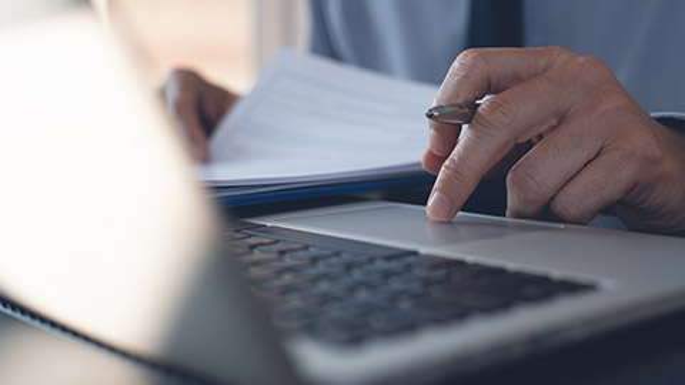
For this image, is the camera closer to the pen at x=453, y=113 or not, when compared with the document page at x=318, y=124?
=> Yes.
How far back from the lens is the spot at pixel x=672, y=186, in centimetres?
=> About 63.9 cm.
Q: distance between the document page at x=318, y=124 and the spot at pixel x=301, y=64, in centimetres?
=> About 9.5 cm.
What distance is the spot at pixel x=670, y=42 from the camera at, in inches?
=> About 36.9 in.
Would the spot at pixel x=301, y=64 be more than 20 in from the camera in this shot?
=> Yes.
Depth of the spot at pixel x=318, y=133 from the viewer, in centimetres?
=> About 83.2 cm.
